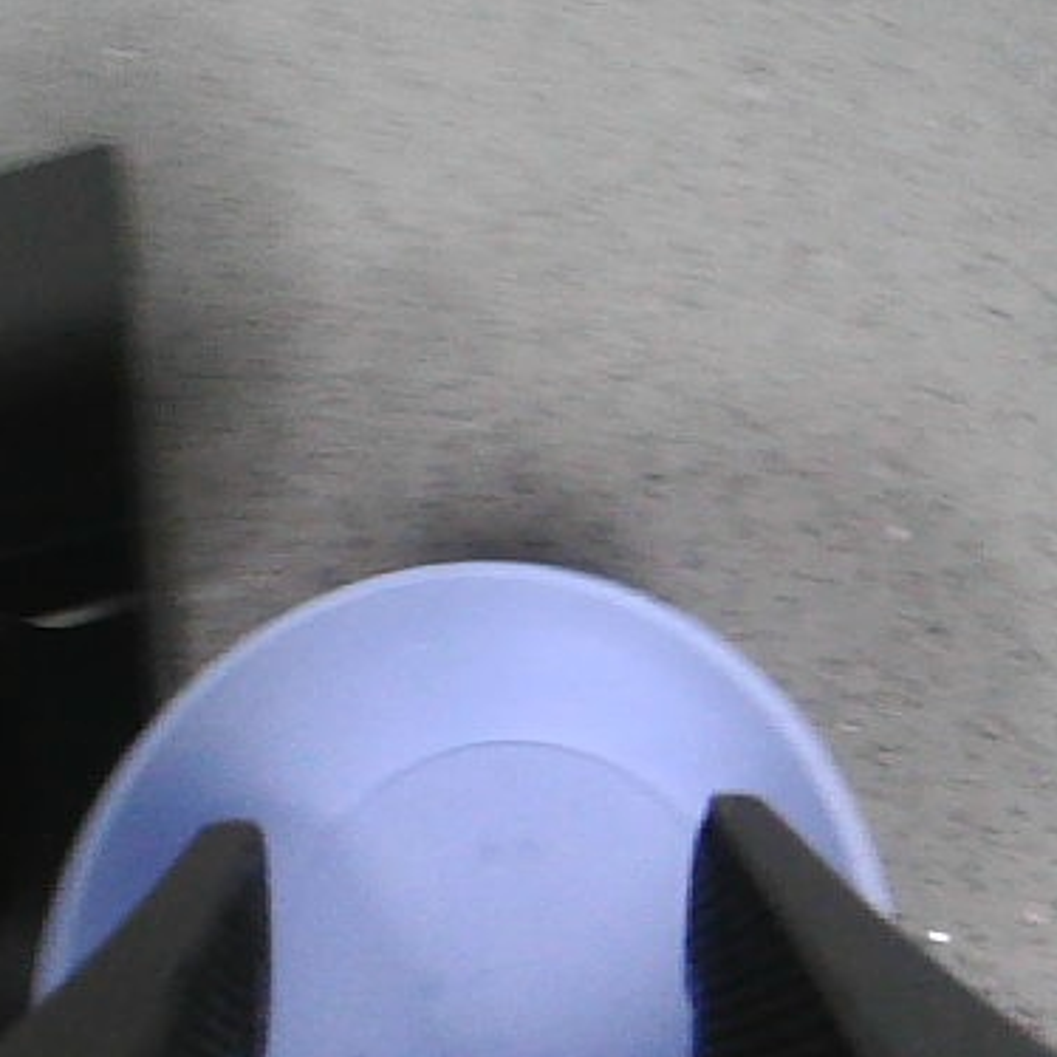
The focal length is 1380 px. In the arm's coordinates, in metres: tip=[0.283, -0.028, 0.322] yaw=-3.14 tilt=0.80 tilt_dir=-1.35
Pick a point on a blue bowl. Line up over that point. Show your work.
Blue bowl: pixel (476, 753)
Where the gripper would land: (697, 1045)
Error right in the picture ≈ -0.044 m
Error up in the picture ≈ 0.064 m
Picture right, in the arm's axes = (cos(yaw), sin(yaw)) = (cos(-3.14), sin(-3.14)) = (-1.000, -0.002)
Picture up, in the arm's axes = (-sin(yaw), cos(yaw)) = (0.002, -1.000)
Move = error right × picture right + error up × picture up = -0.044 × (-1.000, -0.002) + 0.064 × (0.002, -1.000) = (0.044, -0.064) m
Target = tip + move = (0.283, -0.028) + (0.044, -0.064) = (0.327, -0.092) m
Length of the move = √(0.044² + (-0.064)²) = 0.078 m
Lined up already (within 0.02 m)? 0.078 ≥ 0.02, so no
